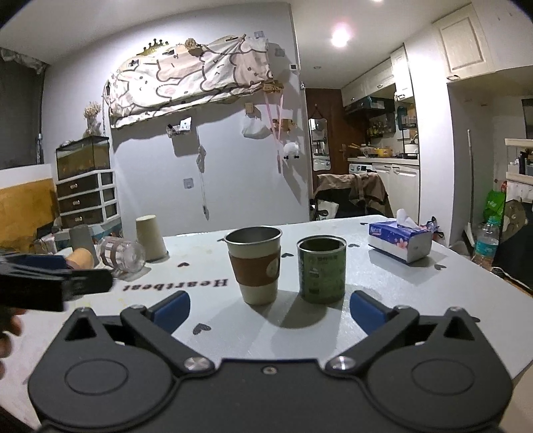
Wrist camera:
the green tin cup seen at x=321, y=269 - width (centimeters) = 6.8
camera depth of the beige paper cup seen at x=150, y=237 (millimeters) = 550
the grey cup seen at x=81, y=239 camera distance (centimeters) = 50.4
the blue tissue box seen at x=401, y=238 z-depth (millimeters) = 418
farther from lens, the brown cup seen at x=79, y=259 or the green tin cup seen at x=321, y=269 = brown cup
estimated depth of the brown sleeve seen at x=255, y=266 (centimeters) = 33.1
